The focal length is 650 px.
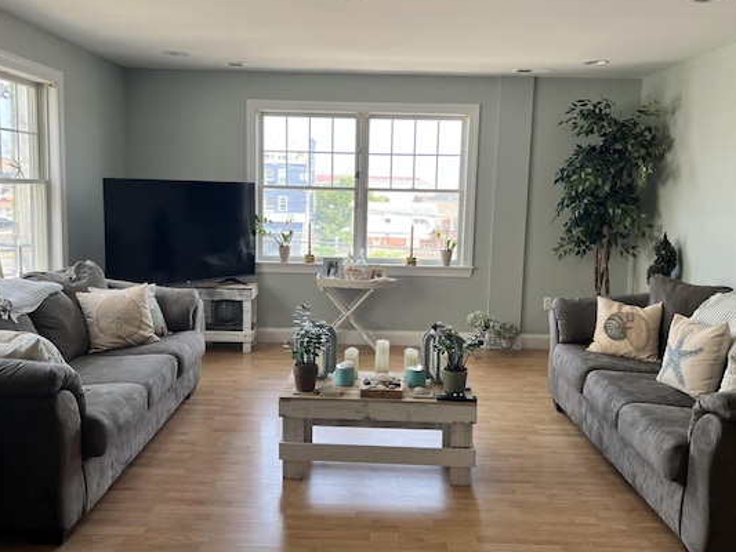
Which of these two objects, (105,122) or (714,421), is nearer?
(714,421)

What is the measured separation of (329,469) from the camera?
3283 mm

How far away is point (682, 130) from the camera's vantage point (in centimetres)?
484

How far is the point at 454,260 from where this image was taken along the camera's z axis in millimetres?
5865

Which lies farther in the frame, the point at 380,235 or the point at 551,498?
the point at 380,235

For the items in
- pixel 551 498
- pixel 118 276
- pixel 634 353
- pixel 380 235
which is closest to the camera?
pixel 551 498

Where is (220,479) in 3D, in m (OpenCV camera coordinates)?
(-0.71, 0.97, 3.14)

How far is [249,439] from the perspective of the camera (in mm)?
3630

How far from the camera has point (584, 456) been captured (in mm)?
3529

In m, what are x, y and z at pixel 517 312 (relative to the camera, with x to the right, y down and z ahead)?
(1.32, 0.32, 5.80)

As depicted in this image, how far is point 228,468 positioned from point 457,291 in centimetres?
308

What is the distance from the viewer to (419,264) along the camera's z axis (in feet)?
19.2

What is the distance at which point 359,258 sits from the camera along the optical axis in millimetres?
5745

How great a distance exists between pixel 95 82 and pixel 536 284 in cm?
400

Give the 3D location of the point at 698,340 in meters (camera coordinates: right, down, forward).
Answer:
(1.63, 0.32, 3.24)

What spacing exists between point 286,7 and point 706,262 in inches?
126

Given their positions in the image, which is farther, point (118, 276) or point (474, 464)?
point (118, 276)

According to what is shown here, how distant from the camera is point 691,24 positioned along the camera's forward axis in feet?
11.9

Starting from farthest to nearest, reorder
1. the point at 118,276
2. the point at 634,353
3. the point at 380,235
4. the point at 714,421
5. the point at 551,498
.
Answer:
1. the point at 380,235
2. the point at 118,276
3. the point at 634,353
4. the point at 551,498
5. the point at 714,421

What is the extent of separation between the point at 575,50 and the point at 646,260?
1.98 meters

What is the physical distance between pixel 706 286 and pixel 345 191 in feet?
9.85

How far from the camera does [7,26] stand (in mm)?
3809

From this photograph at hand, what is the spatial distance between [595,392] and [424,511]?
1165 millimetres
